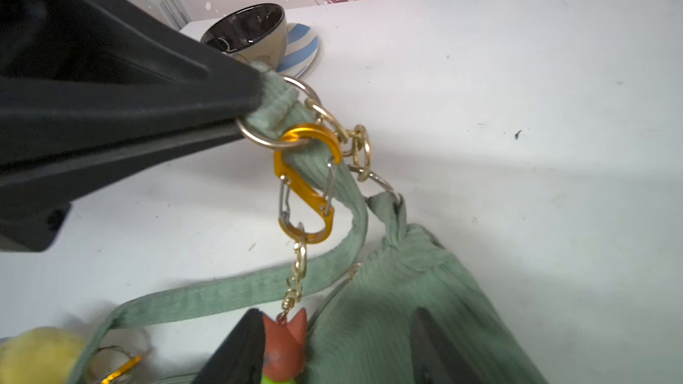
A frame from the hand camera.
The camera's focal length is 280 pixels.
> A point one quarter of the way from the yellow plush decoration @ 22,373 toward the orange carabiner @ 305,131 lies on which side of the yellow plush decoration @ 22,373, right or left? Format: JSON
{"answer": "right"}
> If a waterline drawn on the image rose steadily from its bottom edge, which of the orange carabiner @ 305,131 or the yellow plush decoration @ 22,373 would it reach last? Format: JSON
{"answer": "the orange carabiner"}
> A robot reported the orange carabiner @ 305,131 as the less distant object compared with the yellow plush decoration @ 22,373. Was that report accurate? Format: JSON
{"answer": "yes"}
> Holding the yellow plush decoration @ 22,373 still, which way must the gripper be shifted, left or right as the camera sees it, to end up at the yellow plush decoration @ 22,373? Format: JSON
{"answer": "left"}
